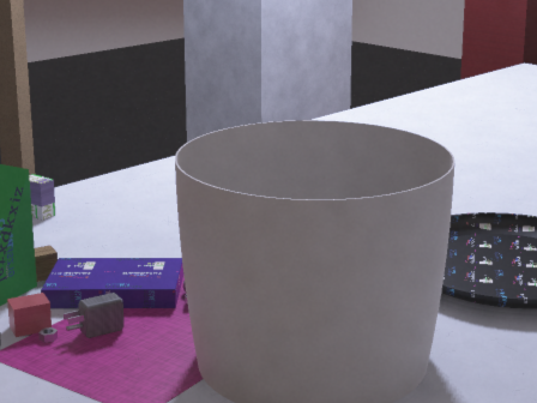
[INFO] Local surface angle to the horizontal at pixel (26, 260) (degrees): 90 degrees
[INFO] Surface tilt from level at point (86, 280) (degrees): 0 degrees
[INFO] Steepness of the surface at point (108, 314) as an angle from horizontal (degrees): 90 degrees
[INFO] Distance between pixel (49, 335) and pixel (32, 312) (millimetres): 32 mm
